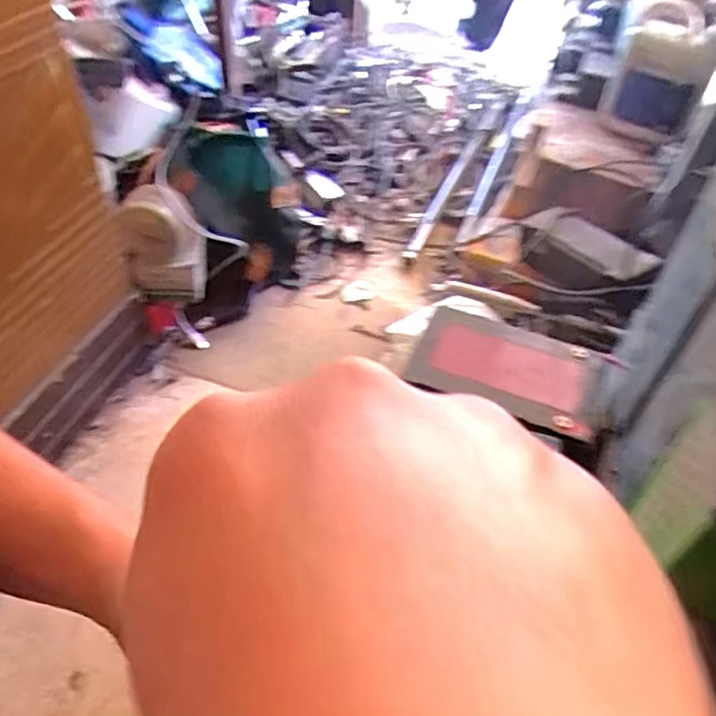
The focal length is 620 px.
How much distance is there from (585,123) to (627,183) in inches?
5.42

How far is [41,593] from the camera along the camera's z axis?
287mm

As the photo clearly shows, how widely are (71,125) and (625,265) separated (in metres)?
0.59

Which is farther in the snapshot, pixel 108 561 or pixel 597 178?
pixel 597 178

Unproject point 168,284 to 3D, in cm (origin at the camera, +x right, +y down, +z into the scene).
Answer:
(-23.5, -9.1, 77.4)

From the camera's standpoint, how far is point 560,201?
0.82 meters

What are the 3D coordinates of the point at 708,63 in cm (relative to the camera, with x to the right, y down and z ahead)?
(44.0, -37.1, 78.4)

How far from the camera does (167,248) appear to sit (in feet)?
2.45

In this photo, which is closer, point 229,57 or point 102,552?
point 102,552

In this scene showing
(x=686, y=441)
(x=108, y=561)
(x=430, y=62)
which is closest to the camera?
(x=108, y=561)

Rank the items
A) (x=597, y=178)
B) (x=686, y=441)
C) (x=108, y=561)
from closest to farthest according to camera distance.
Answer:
1. (x=108, y=561)
2. (x=686, y=441)
3. (x=597, y=178)

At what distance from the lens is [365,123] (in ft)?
3.74

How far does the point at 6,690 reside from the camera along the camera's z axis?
0.56 metres

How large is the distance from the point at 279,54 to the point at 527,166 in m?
0.46

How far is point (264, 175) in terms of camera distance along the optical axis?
0.83 m

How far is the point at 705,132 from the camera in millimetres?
719

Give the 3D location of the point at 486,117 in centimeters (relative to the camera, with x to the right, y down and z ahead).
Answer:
(25.2, -47.2, 122.1)

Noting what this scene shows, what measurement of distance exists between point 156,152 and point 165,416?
1.138ft

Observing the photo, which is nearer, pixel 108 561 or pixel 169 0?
pixel 108 561

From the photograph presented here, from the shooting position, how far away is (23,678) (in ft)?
1.85

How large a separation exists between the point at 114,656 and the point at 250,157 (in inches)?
23.06

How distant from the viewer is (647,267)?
69.5 centimetres

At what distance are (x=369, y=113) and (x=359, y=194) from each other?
0.18 m
